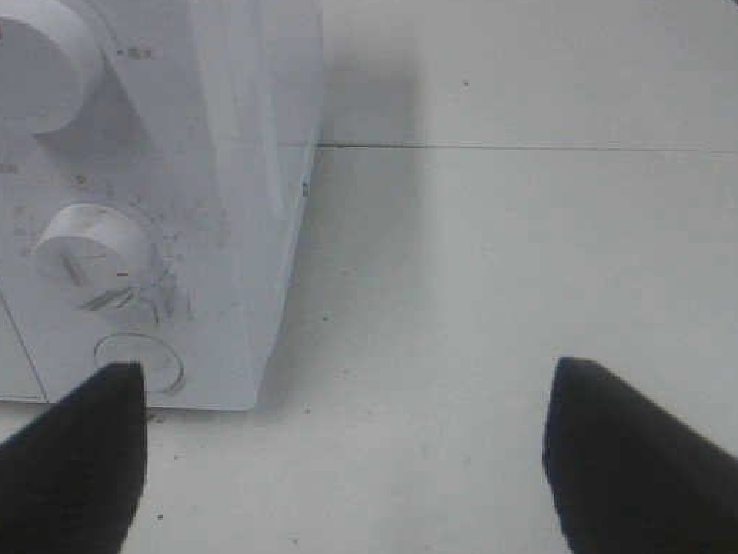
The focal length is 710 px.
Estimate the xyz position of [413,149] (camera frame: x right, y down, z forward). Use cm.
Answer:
(3.2, -9.3, 51.5)

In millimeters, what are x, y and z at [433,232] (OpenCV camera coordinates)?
(40, -28, 439)

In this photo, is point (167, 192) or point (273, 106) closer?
point (167, 192)

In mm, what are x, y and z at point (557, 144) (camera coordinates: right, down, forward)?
(136, -96, 517)

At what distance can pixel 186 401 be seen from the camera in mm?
310

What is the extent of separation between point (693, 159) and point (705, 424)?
9.38 inches

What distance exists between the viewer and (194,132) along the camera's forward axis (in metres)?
0.220

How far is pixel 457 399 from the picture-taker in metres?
0.342

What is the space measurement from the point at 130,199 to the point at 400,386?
165 mm

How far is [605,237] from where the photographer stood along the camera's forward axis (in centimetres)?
43.6

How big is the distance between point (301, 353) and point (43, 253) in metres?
0.155

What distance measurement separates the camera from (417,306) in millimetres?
389

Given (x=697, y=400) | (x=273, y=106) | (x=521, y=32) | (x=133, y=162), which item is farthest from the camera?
(x=521, y=32)

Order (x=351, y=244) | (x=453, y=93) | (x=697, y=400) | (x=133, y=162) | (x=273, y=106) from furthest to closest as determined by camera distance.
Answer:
(x=453, y=93), (x=351, y=244), (x=697, y=400), (x=273, y=106), (x=133, y=162)

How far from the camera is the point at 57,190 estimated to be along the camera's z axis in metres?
0.237

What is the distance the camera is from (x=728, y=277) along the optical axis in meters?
0.409

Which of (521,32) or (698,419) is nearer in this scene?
(698,419)

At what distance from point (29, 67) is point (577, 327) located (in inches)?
11.31

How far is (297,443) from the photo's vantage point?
1.057ft

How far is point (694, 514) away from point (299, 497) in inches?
9.44

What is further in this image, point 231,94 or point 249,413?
point 249,413

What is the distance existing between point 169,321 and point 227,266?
0.039 meters

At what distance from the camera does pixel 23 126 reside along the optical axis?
0.664ft
